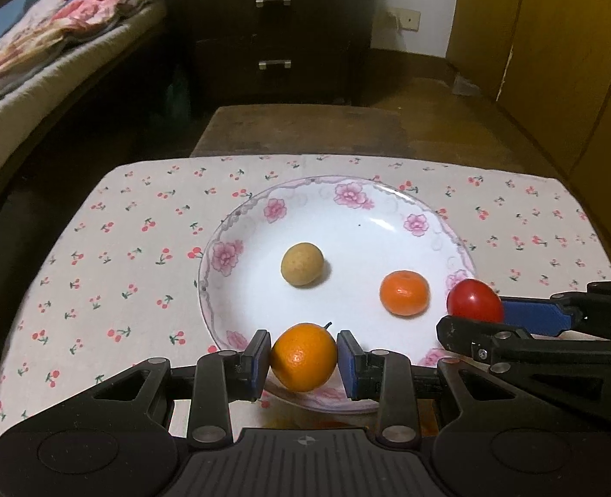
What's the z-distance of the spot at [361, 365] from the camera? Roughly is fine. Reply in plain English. 0.11 m.
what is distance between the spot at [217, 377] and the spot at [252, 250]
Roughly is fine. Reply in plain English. Straight line: 0.16 m.
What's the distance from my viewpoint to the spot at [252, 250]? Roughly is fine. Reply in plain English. About 0.24 m from the camera.
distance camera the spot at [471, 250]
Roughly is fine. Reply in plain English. Depth: 0.26 m.
